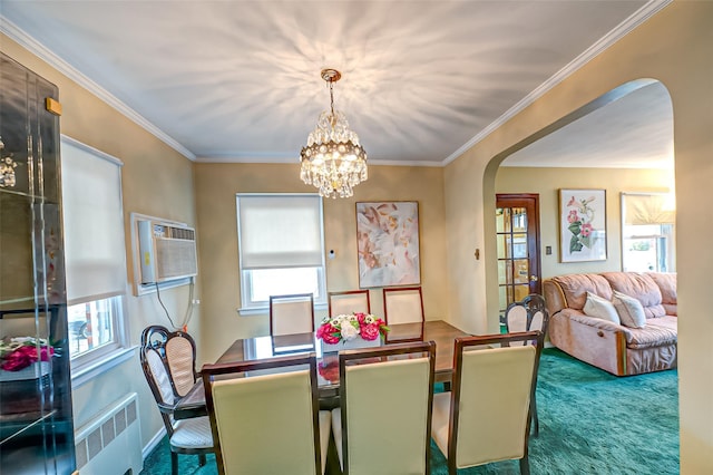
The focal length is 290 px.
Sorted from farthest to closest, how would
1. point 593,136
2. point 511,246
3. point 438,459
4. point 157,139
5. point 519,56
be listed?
point 511,246
point 593,136
point 157,139
point 438,459
point 519,56

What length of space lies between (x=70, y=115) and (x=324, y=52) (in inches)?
59.4

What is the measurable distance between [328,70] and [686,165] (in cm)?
183

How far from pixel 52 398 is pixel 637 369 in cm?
459

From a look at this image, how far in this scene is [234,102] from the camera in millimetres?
2104

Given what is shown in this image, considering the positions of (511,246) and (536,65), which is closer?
(536,65)

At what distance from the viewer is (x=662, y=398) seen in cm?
260

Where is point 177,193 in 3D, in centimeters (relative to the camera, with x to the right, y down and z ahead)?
(-178, -44, 286)

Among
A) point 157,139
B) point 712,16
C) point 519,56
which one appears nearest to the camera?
point 712,16

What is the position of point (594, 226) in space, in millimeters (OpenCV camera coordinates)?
(3404, -151, 4102)

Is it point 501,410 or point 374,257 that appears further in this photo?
point 374,257

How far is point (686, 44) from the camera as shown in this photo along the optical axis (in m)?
1.23

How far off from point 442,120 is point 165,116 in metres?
2.30

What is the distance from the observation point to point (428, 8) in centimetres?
129

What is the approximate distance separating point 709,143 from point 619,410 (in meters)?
2.40

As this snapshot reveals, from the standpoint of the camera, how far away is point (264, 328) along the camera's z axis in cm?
342

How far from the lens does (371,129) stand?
2.68 m

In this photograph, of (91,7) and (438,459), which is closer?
(91,7)

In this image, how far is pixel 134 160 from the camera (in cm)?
221

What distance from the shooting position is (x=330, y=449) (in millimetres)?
1754

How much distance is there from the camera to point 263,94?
78.7 inches

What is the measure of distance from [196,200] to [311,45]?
8.09 ft

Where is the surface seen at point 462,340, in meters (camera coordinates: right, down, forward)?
(0.52, 0.50, 1.39)
